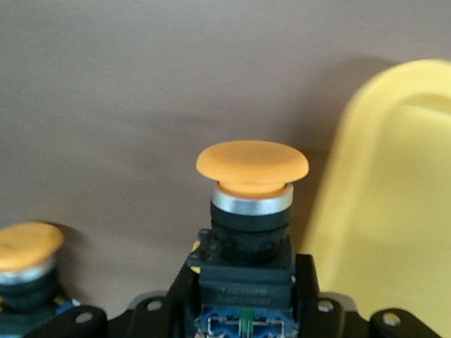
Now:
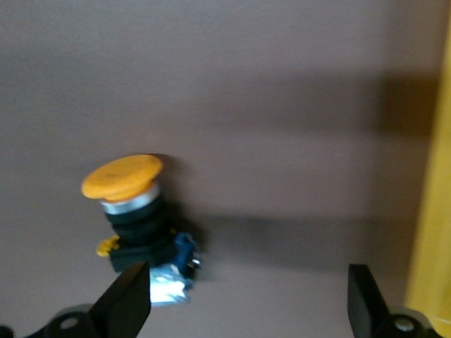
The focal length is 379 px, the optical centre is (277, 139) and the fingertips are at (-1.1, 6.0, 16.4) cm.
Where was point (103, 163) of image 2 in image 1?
[4, 225]
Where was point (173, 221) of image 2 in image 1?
[63, 288]
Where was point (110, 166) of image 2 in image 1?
[10, 232]
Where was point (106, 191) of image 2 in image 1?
out of view
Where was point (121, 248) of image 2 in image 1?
[2, 313]
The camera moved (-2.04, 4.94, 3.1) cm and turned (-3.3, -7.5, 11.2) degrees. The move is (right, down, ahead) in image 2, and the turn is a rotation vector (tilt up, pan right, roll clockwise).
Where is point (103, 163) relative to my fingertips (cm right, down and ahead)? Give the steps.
Match in image 1: (4, 225)
Lens distortion: small
Without the rotation = (4, 225) rotated by (3.3, 7.5, -11.2) degrees = (93, 239)
Parallax in y = 239 − 163 = 76 px
Pixels from centre = 239 − 139 = 100 px
Depth = (focal length × move down − pixels from centre × move ahead) / parallax = (379 × 4.94 − 100 × 3.1) / 76 = (1872.26 − 310) / 76 = 1562.26 / 76 = 20.6 cm
Right of the camera = (x − centre x) × depth / focal length = (103 − 277) × 20.6 / 379 = -9.5 cm
Down from the camera = (y − centre y) × depth / focal length = (163 − 139) × 20.6 / 379 = 1.3 cm
From the fingertips = (right, down, depth) − fingertips = (-9.5, 1.3, 20.6) − (-1.1, 6.0, 16.4) = (-8.4, -4.7, 4.2) cm
Between the fingers? no
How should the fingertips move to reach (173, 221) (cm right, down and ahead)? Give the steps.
Match in image 1: (63, 288)
Lens distortion: small
Without the rotation = (63, 288) rotated by (3.3, 7.5, -11.2) degrees = (155, 287)
Parallax in y = 287 − 221 = 66 px
Pixels from centre = 287 − 139 = 148 px
Depth = (focal length × move down − pixels from centre × move ahead) / parallax = (379 × 4.94 − 148 × 3.1) / 66 = (1872.26 − 458.8) / 66 = 1413.46 / 66 = 21.4 cm
Right of the camera = (x − centre x) × depth / focal length = (173 − 277) × 21.4 / 379 = -5.9 cm
Down from the camera = (y − centre y) × depth / focal length = (221 − 139) × 21.4 / 379 = 4.6 cm
From the fingertips = (right, down, depth) − fingertips = (-5.9, 4.6, 21.4) − (-1.1, 6.0, 16.4) = (-4.8, -1.4, 5.0) cm
Between the fingers? no
